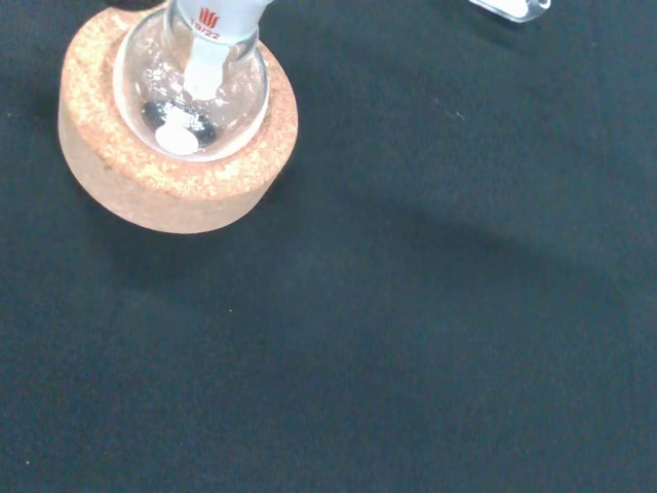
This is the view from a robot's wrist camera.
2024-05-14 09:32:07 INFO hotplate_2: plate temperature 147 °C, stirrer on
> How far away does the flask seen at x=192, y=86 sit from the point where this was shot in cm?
19.7 centimetres.
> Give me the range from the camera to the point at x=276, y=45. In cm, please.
27.3 centimetres.
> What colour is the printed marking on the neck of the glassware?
Red
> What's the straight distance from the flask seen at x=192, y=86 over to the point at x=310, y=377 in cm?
10.7 centimetres.
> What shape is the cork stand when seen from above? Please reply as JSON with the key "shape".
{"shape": "ring"}
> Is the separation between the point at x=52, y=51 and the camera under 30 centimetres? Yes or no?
Yes.
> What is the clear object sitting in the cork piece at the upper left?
A round-bottomed glass flask
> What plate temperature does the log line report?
147 °C
